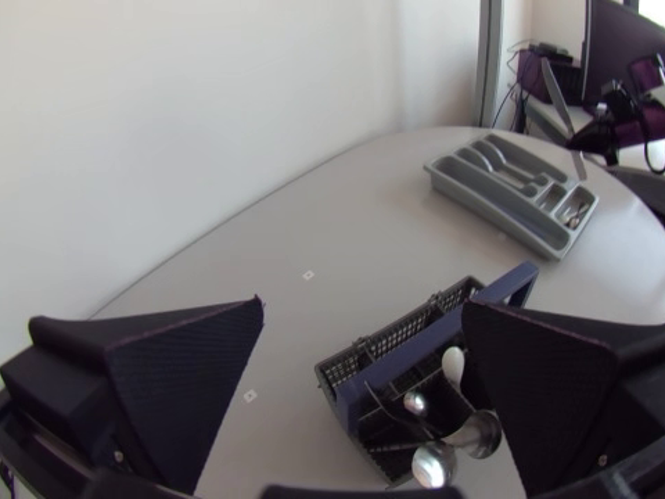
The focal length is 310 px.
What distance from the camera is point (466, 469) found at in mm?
294

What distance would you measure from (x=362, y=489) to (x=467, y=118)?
1447 mm

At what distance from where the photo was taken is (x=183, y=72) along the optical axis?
47.5 cm

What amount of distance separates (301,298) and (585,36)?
127.4cm

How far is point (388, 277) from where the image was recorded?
1.731 ft

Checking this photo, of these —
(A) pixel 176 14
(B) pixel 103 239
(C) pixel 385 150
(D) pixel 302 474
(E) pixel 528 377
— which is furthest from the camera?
(C) pixel 385 150

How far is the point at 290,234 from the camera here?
25.14 inches

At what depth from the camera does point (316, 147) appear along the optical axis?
0.793 meters

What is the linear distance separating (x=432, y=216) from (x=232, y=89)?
19.43 inches

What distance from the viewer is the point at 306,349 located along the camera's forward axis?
45.5cm

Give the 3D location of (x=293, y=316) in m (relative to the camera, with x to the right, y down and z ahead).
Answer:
(-0.065, 0.109, 0.500)

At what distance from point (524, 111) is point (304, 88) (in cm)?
113.6

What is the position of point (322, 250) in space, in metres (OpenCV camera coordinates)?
(-0.020, 0.001, 0.595)

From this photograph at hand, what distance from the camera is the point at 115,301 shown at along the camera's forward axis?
0.563 m

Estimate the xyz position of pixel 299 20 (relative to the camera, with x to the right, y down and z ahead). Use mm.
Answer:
(-85, -507, 564)

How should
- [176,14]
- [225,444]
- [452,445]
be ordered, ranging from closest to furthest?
[452,445] < [225,444] < [176,14]

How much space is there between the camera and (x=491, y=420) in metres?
0.196

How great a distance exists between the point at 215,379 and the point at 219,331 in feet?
0.043

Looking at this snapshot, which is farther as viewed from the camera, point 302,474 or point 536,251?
point 536,251

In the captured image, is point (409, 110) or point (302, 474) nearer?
point (302, 474)

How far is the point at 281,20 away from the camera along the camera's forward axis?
0.539 metres

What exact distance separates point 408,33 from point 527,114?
788 millimetres
